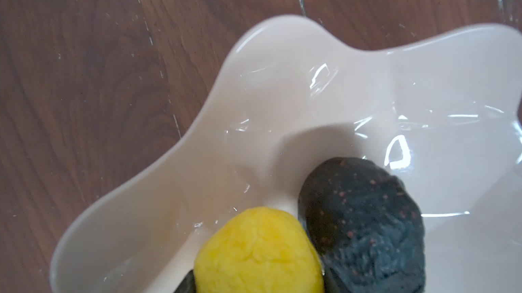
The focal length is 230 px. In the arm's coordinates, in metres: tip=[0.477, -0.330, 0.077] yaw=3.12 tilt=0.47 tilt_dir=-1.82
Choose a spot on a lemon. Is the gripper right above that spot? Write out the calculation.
Lemon: at (259, 240)
Spot straight below the gripper: (260, 280)
Offset right in the image ≈ -0.002 m
Offset up in the image ≈ 0.022 m
Image right, in the arm's axes = (cos(yaw), sin(yaw)) = (cos(3.12), sin(3.12)) = (-1.000, 0.022)
Image up, in the arm's axes = (-sin(yaw), cos(yaw)) = (-0.022, -1.000)
Move = offset right · image right + offset up · image up = -0.002 · (-1.000, 0.022) + 0.022 · (-0.022, -1.000) = (0.002, -0.022) m
Target = tip + move = (0.477, -0.330) + (0.002, -0.022) = (0.479, -0.352) m
Length of the move = √(0.002² + (-0.022)²) = 0.022 m
Lined up (within 0.02 m)? 0.022 ≥ 0.02, so no
